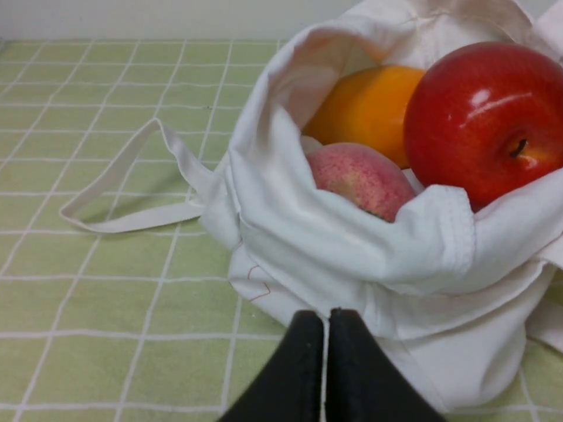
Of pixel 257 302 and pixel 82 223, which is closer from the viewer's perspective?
pixel 257 302

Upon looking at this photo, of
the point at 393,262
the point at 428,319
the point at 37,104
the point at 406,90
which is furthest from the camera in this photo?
the point at 37,104

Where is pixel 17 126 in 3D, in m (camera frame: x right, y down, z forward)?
(-0.216, -0.070, 0.453)

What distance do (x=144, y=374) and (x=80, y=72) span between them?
1.162 ft

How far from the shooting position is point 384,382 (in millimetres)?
83

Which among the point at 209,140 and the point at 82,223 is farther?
the point at 209,140

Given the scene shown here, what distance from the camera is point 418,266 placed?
0.185 m

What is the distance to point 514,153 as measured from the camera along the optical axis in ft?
0.741

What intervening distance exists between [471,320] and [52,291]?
9.12 inches

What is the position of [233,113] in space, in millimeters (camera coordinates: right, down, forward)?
(-40, -83, 455)

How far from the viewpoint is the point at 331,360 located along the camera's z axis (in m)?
0.100

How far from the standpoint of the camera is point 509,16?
0.975 ft

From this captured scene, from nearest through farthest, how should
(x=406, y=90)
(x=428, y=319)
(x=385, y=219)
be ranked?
(x=428, y=319) → (x=385, y=219) → (x=406, y=90)

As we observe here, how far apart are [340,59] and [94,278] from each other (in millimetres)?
193

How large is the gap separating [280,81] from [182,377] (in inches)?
6.05

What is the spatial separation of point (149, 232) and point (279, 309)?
137 mm

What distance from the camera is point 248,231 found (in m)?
0.223

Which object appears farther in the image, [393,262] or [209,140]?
[209,140]

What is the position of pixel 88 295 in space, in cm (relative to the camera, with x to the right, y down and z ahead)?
(-10.9, 4.8, 30.9)

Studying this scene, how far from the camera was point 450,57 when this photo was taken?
9.46 inches

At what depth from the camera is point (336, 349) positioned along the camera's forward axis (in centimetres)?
9.7

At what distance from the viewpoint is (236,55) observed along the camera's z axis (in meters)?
0.539

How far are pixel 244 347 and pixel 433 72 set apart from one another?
16.6cm
